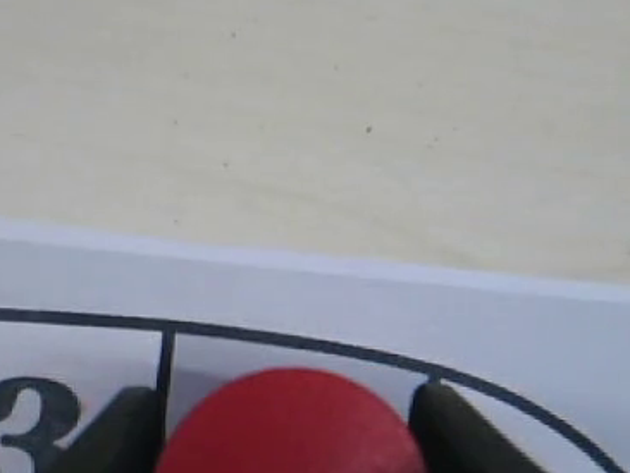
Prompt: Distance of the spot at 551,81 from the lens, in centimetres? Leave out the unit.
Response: 17.7

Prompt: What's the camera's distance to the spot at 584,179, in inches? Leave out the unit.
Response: 6.8

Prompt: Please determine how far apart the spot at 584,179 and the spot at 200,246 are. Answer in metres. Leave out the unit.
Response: 0.077

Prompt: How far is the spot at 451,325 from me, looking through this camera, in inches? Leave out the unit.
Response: 6.3

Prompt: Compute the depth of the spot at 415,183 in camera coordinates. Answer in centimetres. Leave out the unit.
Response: 16.8

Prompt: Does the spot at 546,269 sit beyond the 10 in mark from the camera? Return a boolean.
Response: False

